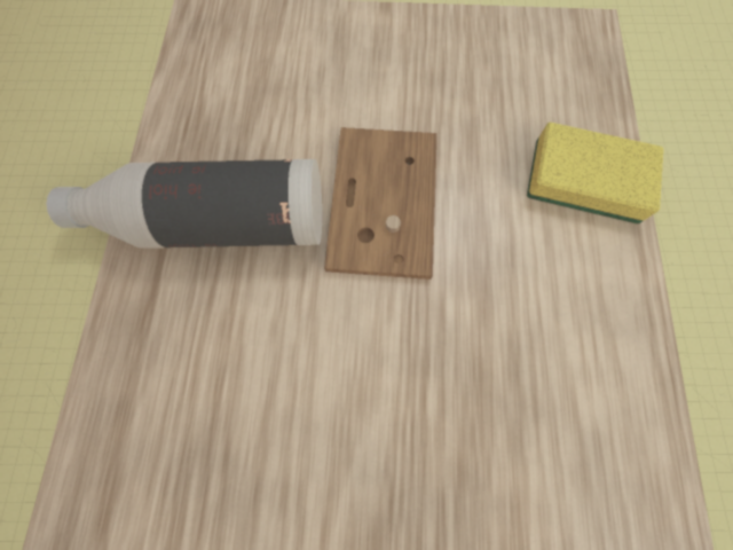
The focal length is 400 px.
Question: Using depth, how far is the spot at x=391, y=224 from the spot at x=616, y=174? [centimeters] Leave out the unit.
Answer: 18

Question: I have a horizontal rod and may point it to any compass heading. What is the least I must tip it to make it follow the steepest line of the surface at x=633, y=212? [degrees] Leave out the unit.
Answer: 90

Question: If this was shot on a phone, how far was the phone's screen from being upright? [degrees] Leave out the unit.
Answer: 72

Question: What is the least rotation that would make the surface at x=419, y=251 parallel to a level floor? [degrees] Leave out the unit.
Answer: 0

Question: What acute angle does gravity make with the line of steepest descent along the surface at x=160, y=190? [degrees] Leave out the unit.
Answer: 81

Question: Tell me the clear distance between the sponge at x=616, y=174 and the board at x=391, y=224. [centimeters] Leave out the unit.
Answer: 8

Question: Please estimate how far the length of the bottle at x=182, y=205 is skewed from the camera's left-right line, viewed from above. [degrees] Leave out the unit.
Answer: 1

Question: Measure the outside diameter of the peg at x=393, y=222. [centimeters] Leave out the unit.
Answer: 1

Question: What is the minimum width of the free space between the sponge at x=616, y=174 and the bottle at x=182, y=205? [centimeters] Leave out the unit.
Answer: 17

